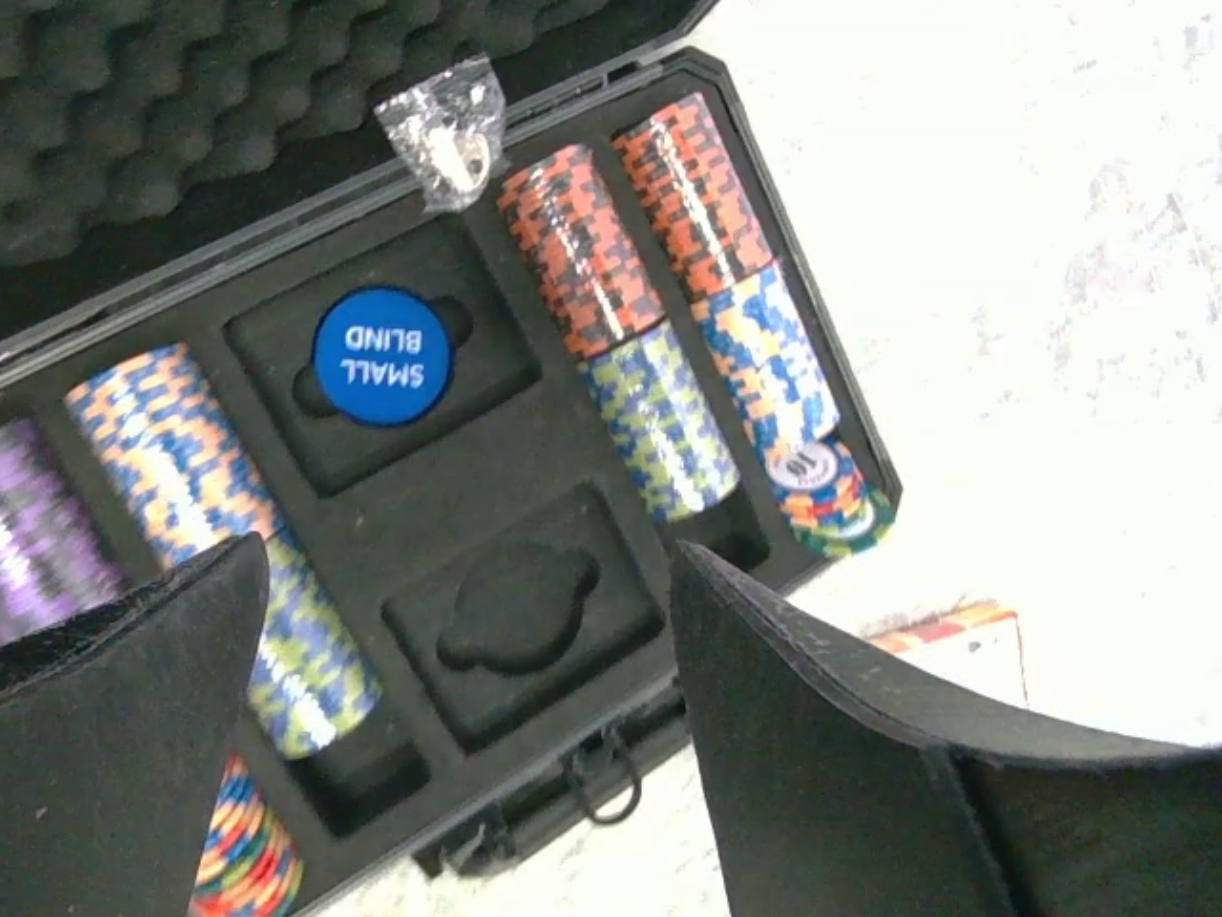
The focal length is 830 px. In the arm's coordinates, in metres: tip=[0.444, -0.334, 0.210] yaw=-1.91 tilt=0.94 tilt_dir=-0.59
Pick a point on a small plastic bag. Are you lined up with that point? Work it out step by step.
Small plastic bag: at (442, 119)
Going straight down, the gripper lands at: (354, 520)
Offset right in the picture ≈ 0.024 m
Offset up in the picture ≈ 0.131 m
Picture right, in the arm's axes = (cos(yaw), sin(yaw)) = (cos(-1.91), sin(-1.91)) = (-0.333, -0.943)
Picture up, in the arm's axes = (-sin(yaw), cos(yaw)) = (0.943, -0.333)
Move = offset right × picture right + offset up × picture up = 0.024 × (-0.333, -0.943) + 0.131 × (0.943, -0.333) = (0.116, -0.066) m
Goal = tip + move = (0.444, -0.334) + (0.116, -0.066) = (0.560, -0.400) m
Length of the move = √(0.116² + (-0.066)²) = 0.133 m
Lined up (within 0.02 m)? 0.133 ≥ 0.02, so no
